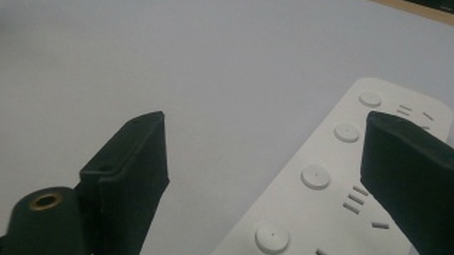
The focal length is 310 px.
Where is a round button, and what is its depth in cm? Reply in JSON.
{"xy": [271, 234], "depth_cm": 13.5}
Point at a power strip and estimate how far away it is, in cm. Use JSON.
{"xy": [316, 235], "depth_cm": 13.6}
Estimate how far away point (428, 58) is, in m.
0.321
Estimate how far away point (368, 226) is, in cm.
14.0
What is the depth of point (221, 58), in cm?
31.0
